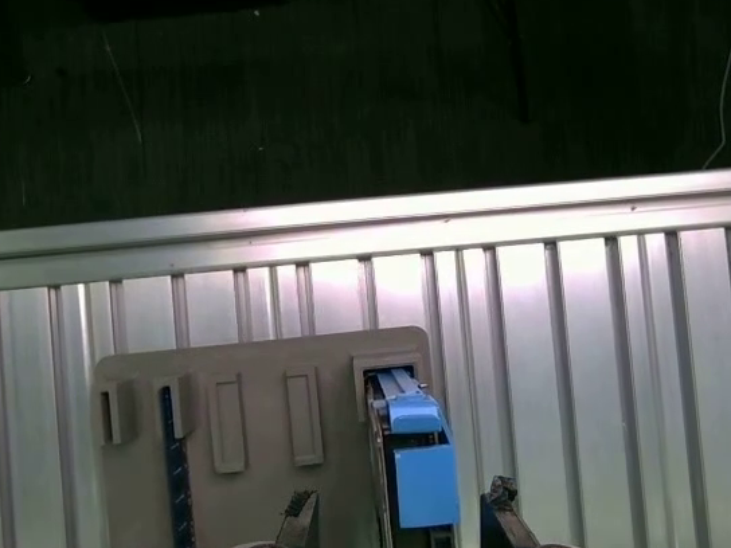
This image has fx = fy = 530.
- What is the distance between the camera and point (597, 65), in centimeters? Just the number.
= 118.3
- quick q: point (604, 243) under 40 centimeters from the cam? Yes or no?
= Yes
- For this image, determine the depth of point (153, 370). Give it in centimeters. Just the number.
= 32.5
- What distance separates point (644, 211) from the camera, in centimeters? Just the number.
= 34.1
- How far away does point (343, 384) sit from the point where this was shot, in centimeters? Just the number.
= 32.3
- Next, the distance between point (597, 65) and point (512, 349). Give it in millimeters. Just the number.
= 1077
